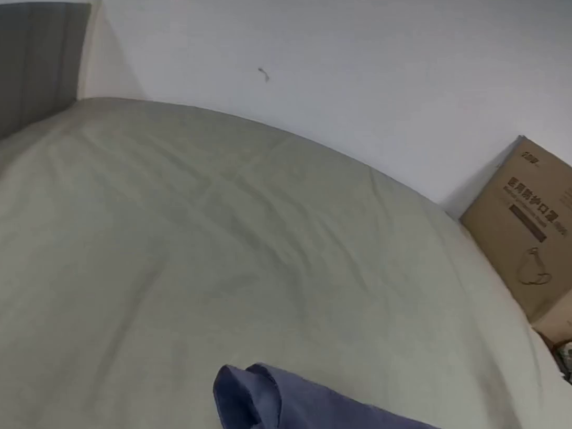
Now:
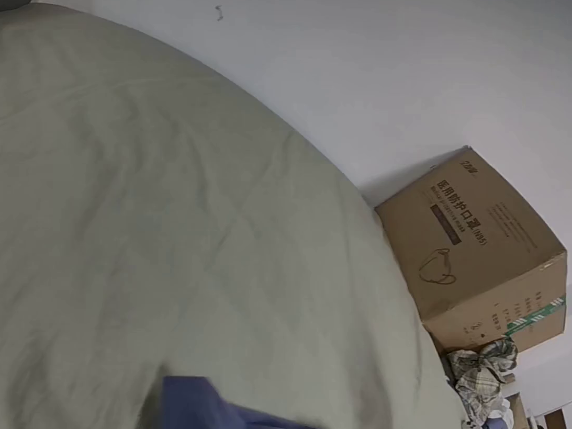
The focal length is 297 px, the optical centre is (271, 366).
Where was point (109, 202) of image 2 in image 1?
[304, 301]
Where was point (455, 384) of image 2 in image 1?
[570, 378]
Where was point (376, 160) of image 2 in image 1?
[448, 175]
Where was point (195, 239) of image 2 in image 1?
[368, 316]
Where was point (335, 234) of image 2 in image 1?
[446, 269]
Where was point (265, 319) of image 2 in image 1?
[428, 368]
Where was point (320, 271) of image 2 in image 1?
[448, 312]
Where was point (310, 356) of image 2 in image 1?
[462, 388]
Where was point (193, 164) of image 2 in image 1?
[335, 246]
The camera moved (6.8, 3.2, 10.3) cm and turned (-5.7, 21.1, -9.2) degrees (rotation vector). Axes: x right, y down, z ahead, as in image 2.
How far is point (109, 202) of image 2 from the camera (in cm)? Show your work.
In image 1: (304, 301)
Lens distortion: too large to triangulate
Estimated depth ≈ 19.8 cm
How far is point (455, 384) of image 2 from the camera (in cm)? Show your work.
In image 1: (570, 378)
Lens distortion: too large to triangulate
Estimated depth ≈ 81.8 cm
